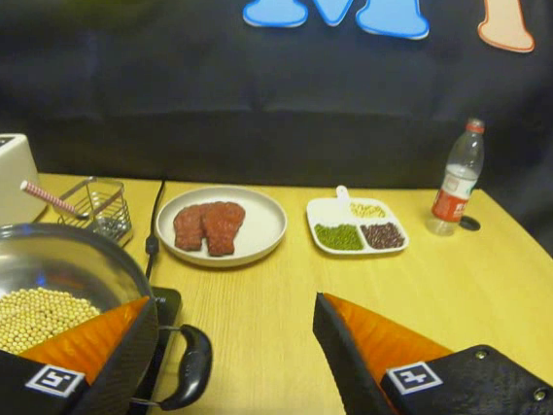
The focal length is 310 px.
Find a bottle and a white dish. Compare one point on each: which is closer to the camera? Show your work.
Bottle: pixel (466, 160), depth ≈ 39.5 cm
White dish: pixel (262, 228), depth ≈ 47.9 cm
Compare the depths: 39.5 < 47.9
Answer: bottle
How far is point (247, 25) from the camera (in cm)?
49.0
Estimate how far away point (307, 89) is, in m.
0.532
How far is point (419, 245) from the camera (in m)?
0.433
